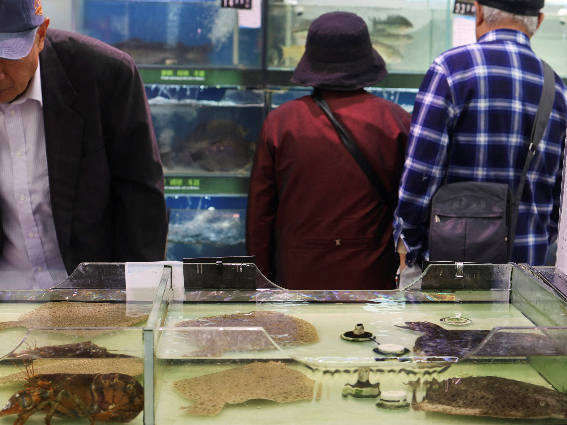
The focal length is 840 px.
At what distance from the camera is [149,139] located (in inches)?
106

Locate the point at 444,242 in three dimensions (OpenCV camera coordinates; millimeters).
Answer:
(551, 103, 2829)

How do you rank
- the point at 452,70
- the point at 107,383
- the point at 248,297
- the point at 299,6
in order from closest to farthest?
the point at 107,383 < the point at 248,297 < the point at 452,70 < the point at 299,6

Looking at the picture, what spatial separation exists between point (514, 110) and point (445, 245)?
53 cm

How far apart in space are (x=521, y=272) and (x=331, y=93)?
4.69 feet

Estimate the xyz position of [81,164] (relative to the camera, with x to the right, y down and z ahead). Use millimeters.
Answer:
(-613, -143, 2625)

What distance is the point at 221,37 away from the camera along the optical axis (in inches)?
188

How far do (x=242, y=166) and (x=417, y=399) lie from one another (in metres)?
3.32

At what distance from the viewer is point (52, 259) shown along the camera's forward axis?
2.67 metres

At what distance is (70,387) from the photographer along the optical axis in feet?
5.00

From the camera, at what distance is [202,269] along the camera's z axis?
7.01ft

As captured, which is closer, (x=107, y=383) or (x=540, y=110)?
(x=107, y=383)

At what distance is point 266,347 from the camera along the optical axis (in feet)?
5.24

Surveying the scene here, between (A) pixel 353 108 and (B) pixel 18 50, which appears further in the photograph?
(A) pixel 353 108

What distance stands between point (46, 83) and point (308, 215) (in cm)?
117

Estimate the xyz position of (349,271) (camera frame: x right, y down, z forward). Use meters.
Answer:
(0.26, 0.24, 3.33)

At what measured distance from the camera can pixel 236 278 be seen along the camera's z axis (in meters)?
2.14

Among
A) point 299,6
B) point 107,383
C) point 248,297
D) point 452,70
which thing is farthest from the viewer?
point 299,6

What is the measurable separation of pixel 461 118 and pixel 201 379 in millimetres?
1678

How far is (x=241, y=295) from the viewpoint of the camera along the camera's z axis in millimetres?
2112

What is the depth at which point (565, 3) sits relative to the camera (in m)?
5.04

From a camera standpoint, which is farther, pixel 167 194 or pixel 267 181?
pixel 167 194

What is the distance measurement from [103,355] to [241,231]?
3.29 m
